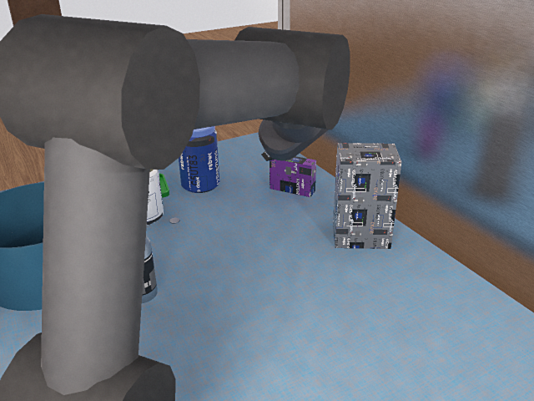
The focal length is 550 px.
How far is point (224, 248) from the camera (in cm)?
95.4
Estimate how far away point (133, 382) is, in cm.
41.4
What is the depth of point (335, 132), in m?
1.27
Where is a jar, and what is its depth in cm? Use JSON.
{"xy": [200, 161], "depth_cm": 108.7}
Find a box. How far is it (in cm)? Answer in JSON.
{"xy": [294, 175], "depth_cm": 109.9}
